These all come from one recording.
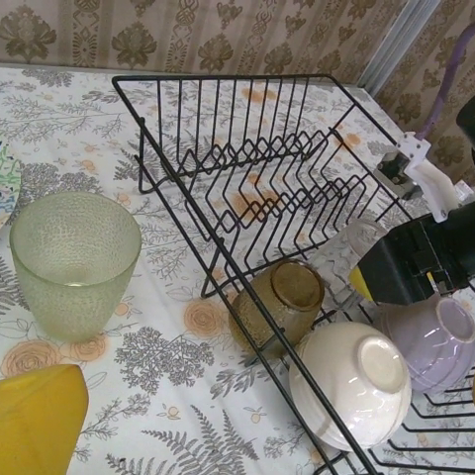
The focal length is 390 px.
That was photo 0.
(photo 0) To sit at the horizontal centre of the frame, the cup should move right.
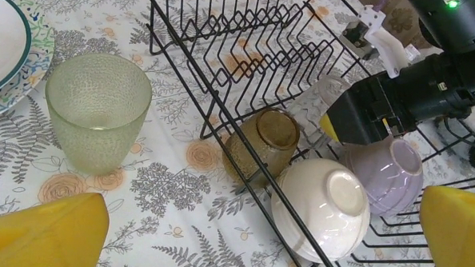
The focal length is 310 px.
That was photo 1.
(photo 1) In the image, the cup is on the left.
